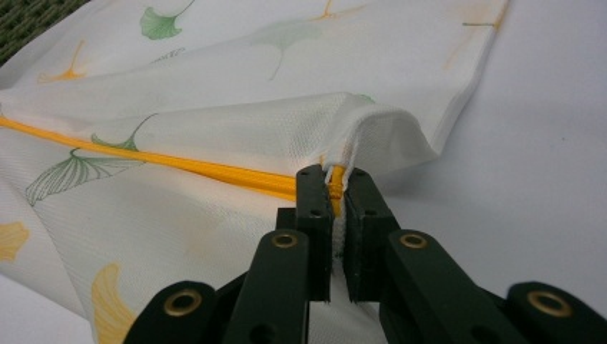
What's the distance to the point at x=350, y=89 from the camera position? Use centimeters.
18.6 centimeters
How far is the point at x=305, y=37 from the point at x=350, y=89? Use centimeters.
6.6 centimeters
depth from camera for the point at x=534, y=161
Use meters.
0.136 meters
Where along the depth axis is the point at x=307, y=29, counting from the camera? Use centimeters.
22.9 centimeters
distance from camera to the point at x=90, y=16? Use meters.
0.331 meters
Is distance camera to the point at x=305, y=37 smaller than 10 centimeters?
no
